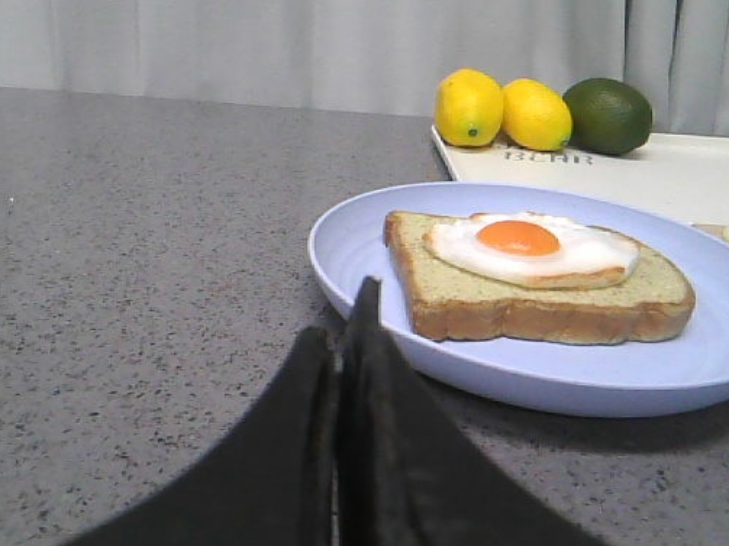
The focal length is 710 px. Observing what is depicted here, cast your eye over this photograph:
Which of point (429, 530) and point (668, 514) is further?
point (668, 514)

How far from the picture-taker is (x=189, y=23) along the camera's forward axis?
722mm

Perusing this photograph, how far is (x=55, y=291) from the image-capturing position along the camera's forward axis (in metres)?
0.347

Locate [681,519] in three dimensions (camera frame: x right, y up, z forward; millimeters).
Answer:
(103, -80, 242)

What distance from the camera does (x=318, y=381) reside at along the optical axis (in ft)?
0.343

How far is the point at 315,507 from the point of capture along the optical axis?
0.074m

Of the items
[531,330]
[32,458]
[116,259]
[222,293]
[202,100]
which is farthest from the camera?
[202,100]

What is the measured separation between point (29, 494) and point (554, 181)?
0.459m

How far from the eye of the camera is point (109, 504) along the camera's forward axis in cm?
22.5

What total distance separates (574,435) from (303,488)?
225mm

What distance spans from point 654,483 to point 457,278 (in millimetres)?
120

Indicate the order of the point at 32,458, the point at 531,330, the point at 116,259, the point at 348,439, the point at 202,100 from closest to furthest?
the point at 348,439
the point at 32,458
the point at 531,330
the point at 116,259
the point at 202,100

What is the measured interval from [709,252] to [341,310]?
21.1cm

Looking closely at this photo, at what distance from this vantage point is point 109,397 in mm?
274

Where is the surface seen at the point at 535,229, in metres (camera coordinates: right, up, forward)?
(0.087, 0.022, 0.363)

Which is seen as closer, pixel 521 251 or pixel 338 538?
pixel 338 538

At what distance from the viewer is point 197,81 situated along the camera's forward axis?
2.465ft

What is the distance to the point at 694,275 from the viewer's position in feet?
1.271

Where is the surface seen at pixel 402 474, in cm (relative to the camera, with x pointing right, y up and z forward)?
(0.4, -2.1, 7.6)

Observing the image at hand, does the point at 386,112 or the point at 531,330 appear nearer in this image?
the point at 531,330

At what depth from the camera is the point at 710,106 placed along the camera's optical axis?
792 mm

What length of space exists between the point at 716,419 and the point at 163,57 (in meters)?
0.635

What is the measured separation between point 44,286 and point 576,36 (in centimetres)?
60.8
